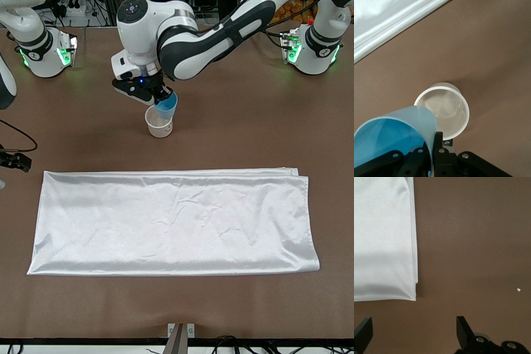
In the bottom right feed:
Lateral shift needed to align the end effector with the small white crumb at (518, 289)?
27 cm to the right.

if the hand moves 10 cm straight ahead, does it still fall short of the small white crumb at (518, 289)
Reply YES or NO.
YES.

